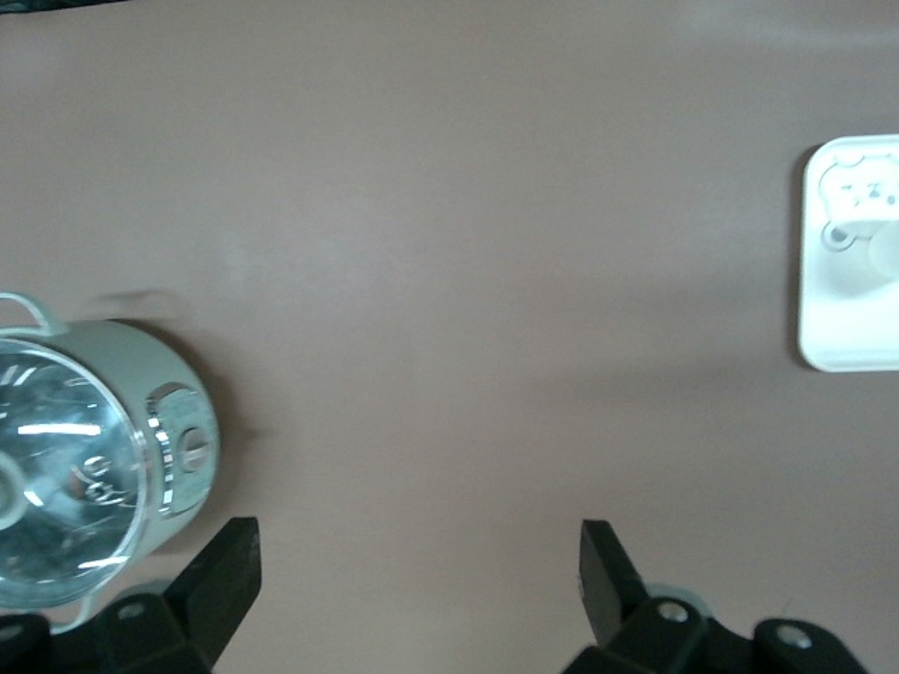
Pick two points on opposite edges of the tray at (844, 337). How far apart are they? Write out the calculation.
Real size ~ 22.4 cm
Opposite edges: (847, 136), (847, 371)
Apparent size = 371 - 136 = 235 px
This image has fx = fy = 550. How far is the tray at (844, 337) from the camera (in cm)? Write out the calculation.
Depth = focal length * real size / apparent size = 550 * 22.4 / 235 = 52.4 cm
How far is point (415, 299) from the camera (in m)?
0.558
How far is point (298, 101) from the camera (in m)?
0.543
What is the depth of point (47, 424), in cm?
52.5
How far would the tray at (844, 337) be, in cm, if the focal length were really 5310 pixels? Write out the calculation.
Depth = focal length * real size / apparent size = 5310 * 22.4 / 235 = 506.1 cm
